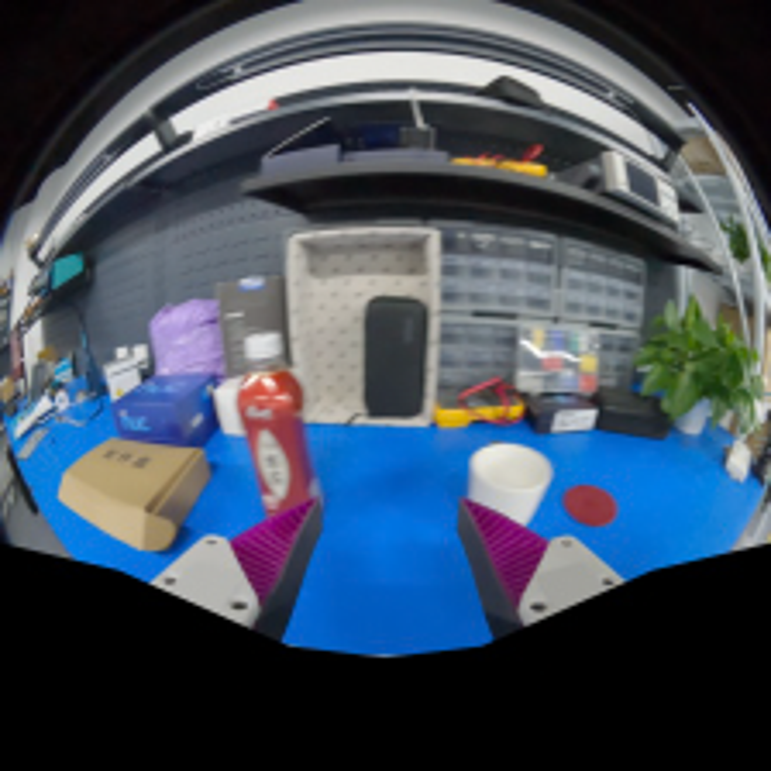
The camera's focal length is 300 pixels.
- Where in the image can you see the blue bench?
- [397, 518]
- How far off is the bottle at pixel [273, 438] from whoever took this picture?
- ~9.8 in
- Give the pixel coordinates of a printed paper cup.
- No printed paper cup visible
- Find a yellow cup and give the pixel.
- Can't see any yellow cup
